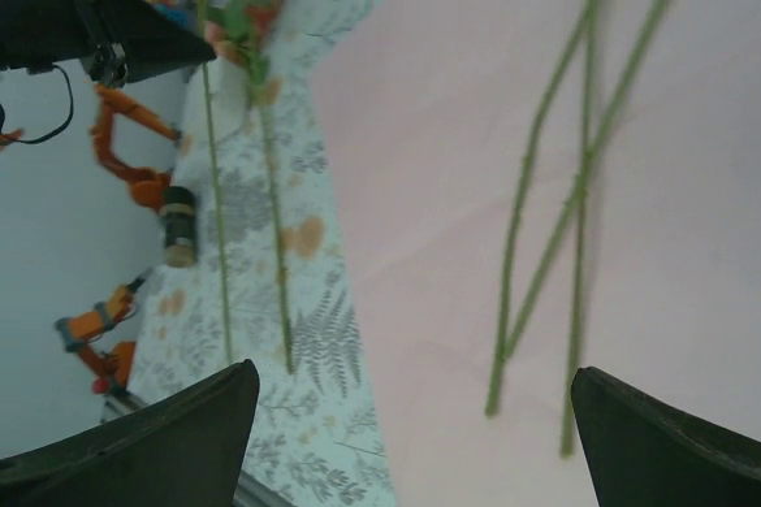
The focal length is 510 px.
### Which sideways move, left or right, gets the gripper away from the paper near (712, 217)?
Left.

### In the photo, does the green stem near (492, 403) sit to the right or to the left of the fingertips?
Right.

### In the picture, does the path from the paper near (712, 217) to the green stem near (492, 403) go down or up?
Down.

